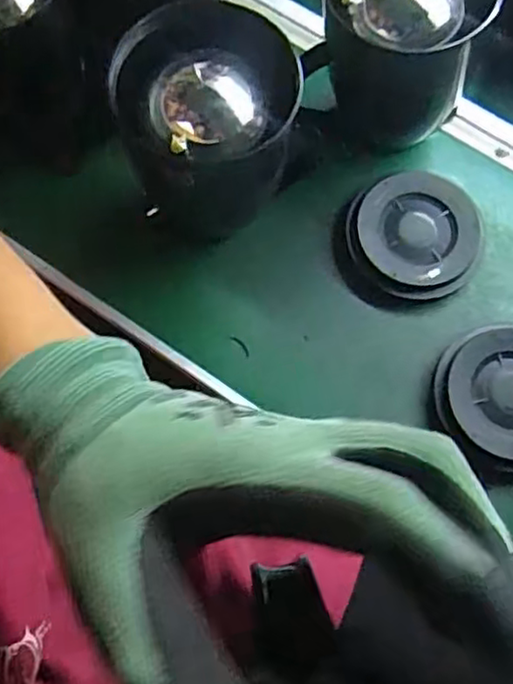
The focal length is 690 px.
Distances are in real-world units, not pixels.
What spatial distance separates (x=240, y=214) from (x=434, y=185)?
0.588 ft

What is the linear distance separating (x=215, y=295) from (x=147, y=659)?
46.6 cm

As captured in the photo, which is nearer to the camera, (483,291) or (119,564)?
(119,564)

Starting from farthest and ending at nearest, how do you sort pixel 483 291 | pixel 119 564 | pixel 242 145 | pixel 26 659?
pixel 483 291
pixel 242 145
pixel 26 659
pixel 119 564

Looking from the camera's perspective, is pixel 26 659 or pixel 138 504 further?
pixel 26 659

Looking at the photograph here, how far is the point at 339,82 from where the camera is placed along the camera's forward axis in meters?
0.557

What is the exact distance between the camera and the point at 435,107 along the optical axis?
1.867 ft

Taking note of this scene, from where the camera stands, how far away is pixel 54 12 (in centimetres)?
55.1

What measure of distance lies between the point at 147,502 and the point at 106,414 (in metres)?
0.040

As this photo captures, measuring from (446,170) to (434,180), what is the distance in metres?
0.019

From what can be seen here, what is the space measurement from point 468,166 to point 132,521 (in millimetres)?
545

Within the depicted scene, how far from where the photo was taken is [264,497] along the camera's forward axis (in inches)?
7.50

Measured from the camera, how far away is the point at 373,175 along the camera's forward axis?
2.034 feet

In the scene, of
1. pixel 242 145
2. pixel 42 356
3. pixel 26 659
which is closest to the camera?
pixel 42 356

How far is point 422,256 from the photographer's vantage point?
60.1 cm

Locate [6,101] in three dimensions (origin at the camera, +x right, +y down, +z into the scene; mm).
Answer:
(-223, -215, 610)

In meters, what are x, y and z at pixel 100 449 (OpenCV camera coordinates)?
(-0.047, 0.033, 0.215)

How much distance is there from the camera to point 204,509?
198 mm

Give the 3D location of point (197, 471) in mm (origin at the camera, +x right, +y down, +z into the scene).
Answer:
(-17, 37, 200)

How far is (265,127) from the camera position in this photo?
48.5 cm

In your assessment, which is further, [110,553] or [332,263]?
[332,263]

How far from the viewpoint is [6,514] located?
0.347 m
